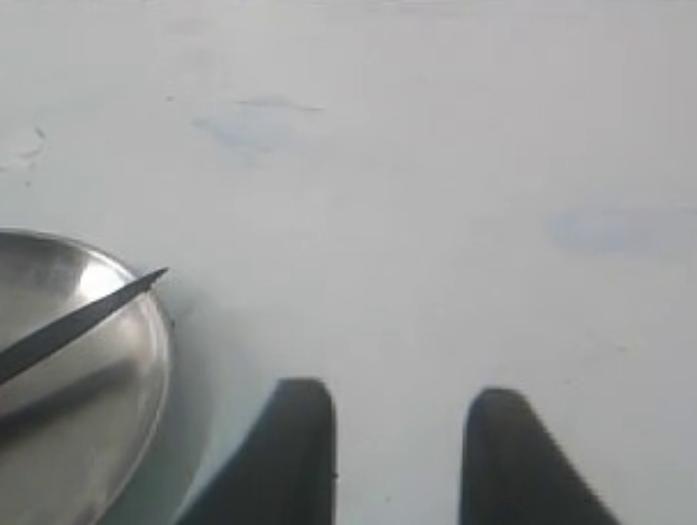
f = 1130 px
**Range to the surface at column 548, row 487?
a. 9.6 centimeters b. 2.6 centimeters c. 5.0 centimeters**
a.

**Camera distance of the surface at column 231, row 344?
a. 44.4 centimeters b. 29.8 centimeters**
a.

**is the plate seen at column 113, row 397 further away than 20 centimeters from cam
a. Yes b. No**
a.

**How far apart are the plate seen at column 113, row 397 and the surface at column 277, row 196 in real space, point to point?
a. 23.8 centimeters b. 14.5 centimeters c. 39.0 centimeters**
b.

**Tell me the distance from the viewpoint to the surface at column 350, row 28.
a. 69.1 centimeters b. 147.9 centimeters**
a.

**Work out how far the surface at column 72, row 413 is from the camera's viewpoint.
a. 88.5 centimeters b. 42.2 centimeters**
b.

